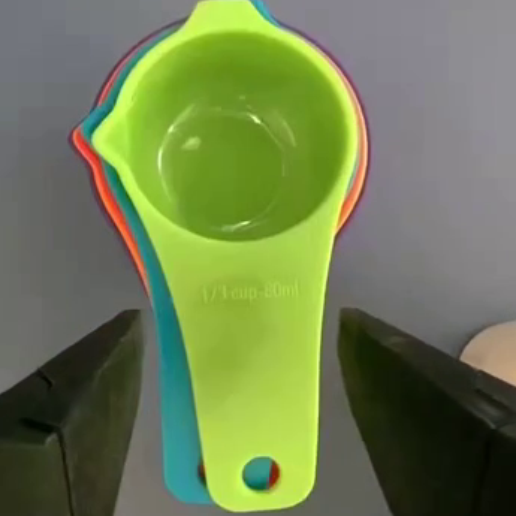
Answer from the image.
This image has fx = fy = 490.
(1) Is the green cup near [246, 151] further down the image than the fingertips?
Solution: No.
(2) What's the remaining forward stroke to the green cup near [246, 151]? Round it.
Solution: Still 5 centimetres.
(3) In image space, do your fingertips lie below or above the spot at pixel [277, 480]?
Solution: The fingertips appear above the spot at pixel [277, 480] in the camera image.
